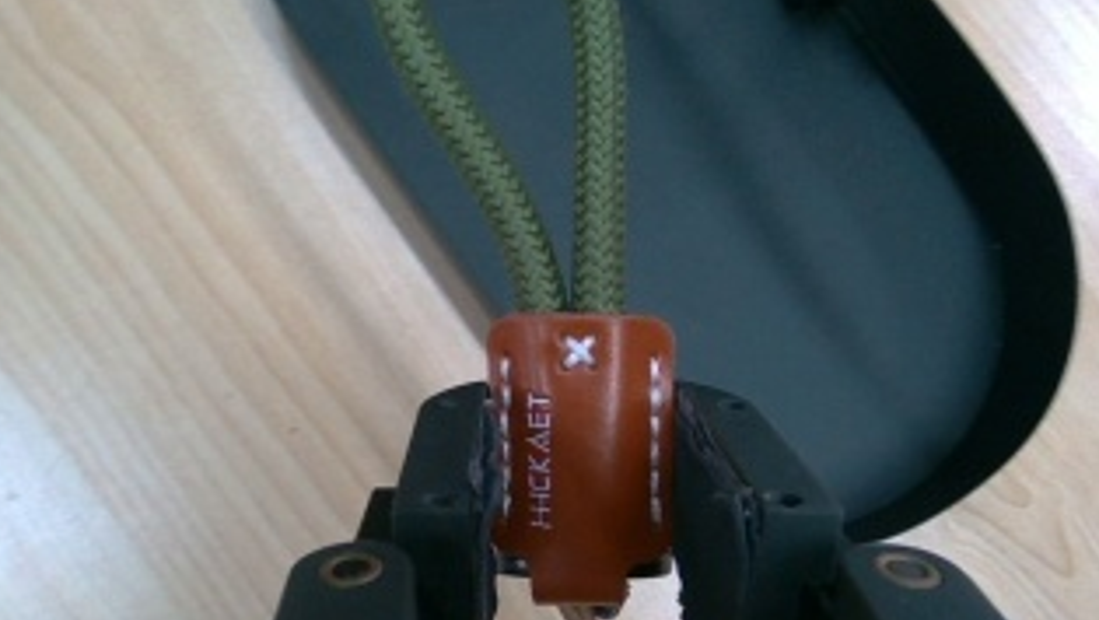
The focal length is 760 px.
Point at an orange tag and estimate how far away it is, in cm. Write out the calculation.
Position in the image: (575, 366)
Endpoints: (581, 317), (581, 604)
Apparent span = 604 - 317 = 287 px
Actual span: about 3.6 cm
Depth = focal length * actual span / apparent span = 760 * 3.6 / 287 = 9.5 cm
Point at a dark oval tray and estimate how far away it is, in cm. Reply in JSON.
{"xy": [848, 243], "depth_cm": 24.0}
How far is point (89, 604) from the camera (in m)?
0.23
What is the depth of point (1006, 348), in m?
0.24
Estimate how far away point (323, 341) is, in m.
0.23
